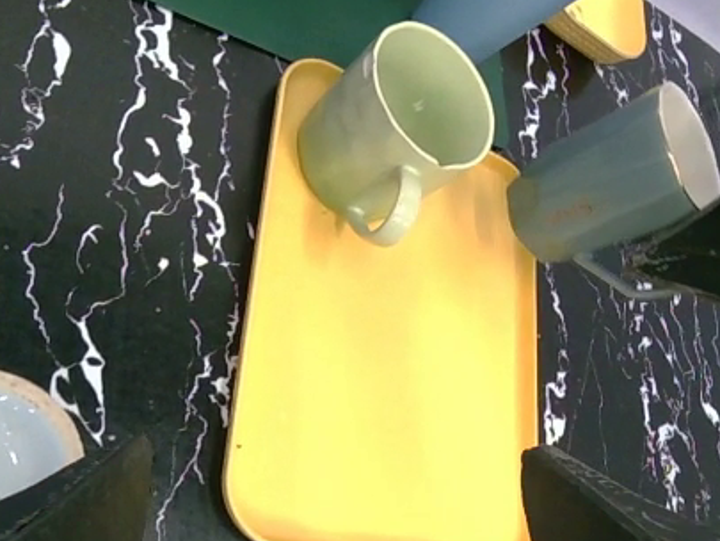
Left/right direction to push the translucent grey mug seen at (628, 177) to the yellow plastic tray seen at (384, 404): left.
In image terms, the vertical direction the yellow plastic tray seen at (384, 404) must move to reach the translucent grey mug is up.
